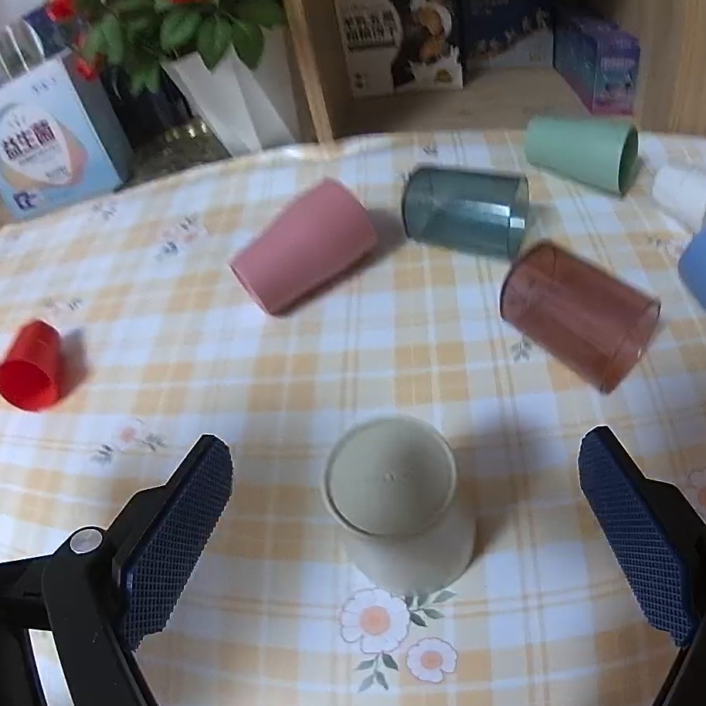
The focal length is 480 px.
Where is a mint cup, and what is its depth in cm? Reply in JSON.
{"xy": [583, 154], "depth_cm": 41.3}
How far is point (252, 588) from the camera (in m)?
0.242
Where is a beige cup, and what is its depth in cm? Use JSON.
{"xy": [402, 517], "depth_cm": 16.5}
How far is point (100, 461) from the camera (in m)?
0.305
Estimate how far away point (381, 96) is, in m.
0.683
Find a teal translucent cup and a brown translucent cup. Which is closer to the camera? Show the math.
Teal translucent cup: at (465, 215), depth: about 36.4 cm
Brown translucent cup: at (579, 316), depth: about 27.6 cm
Depths: 27.6 < 36.4
Closer to the camera: brown translucent cup
